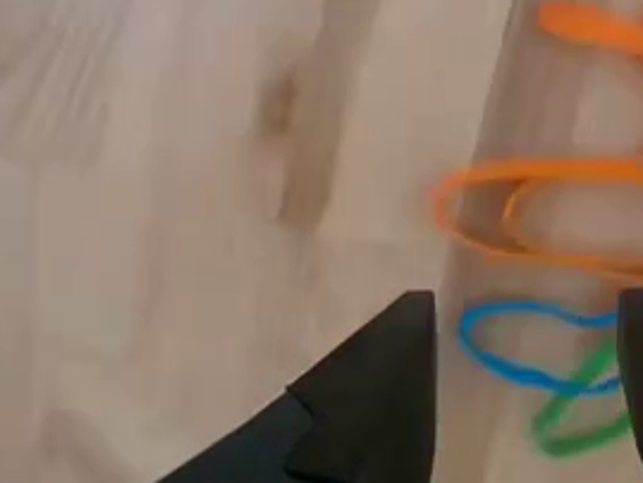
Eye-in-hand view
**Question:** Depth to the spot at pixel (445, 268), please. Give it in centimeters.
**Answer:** about 21.0 centimeters

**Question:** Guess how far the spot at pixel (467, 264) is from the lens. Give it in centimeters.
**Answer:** about 20.9 centimeters

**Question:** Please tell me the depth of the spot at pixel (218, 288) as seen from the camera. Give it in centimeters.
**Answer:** about 21.1 centimeters

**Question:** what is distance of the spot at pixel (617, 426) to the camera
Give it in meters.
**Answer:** about 0.217 meters

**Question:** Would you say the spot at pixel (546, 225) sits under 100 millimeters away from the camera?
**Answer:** no

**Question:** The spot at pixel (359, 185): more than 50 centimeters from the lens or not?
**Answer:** no

